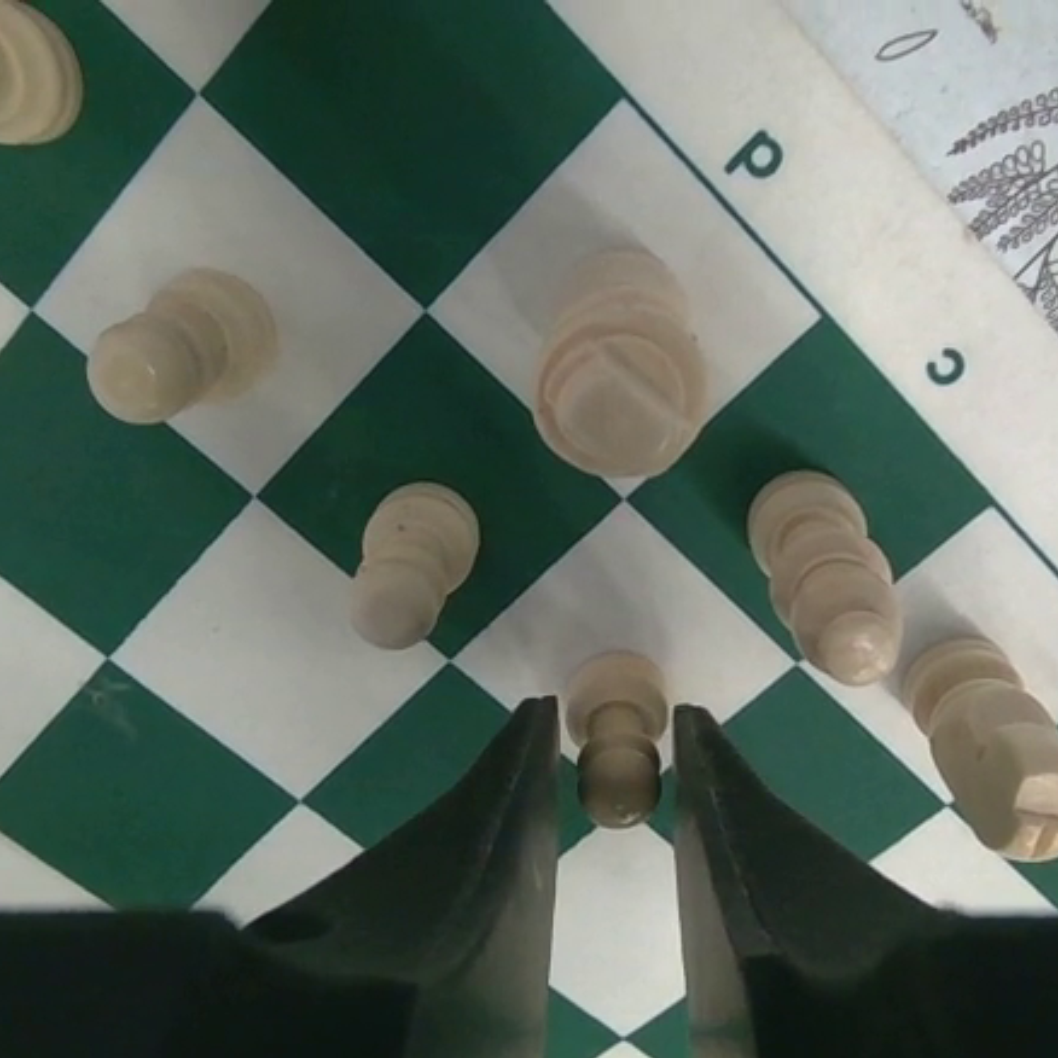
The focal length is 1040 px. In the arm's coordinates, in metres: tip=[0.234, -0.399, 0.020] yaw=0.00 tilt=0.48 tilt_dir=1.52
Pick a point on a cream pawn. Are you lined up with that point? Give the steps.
Cream pawn: at (617, 699)
Where the gripper would land: (621, 722)
Error right in the image: about 0.000 m
Error up in the image: about 0.003 m
Image right, in the arm's axes = (cos(yaw), sin(yaw)) = (cos(0.00), sin(0.00)) = (1.000, 0.000)
Image up, in the arm's axes = (-sin(yaw), cos(yaw)) = (0.000, 1.000)
Move = error right * image right + error up * image up = 0.000 * (1.000, 0.000) + 0.003 * (0.000, 1.000) = (0.000, 0.003) m
New position = tip + move = (0.234, -0.399) + (0.000, 0.003) = (0.234, -0.396) m
Distance to move = sqrt(0.000^2 + 0.003^2) = 0.003 m
Lined up (within 0.02 m)? 0.003 < 0.02, so yes
